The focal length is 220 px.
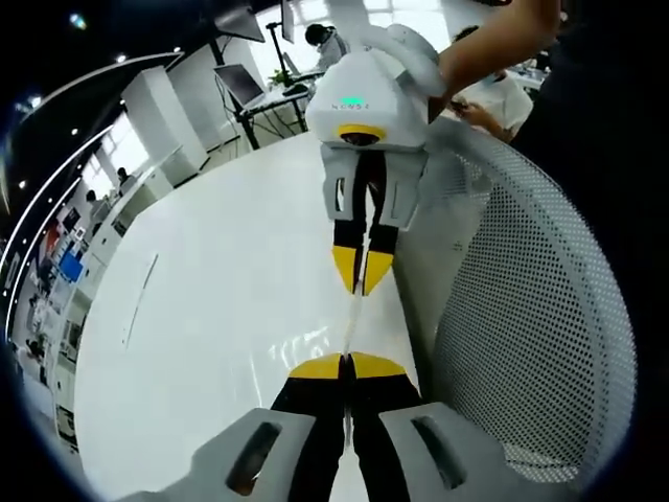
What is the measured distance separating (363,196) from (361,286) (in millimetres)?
80

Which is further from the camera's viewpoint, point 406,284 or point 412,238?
point 412,238

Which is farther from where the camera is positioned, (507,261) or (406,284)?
(406,284)

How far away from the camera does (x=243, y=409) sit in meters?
0.194

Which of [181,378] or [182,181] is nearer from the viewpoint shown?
[181,378]

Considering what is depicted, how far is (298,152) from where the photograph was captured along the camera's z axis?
1.917 ft

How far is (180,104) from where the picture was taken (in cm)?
267.3

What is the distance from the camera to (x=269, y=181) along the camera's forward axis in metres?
0.510

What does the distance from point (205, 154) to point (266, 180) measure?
14.181ft

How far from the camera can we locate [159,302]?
342mm

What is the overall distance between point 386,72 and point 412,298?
0.230 m

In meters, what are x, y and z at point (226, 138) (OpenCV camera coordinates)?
(-2.398, -2.371, 3.764)

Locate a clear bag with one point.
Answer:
(352, 326)

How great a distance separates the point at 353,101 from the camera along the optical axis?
0.092m

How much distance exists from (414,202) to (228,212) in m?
0.450

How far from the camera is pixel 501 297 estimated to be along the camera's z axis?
15.5 cm

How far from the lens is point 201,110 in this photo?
3144mm

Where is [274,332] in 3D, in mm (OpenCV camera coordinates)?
(-83, 100, 255)
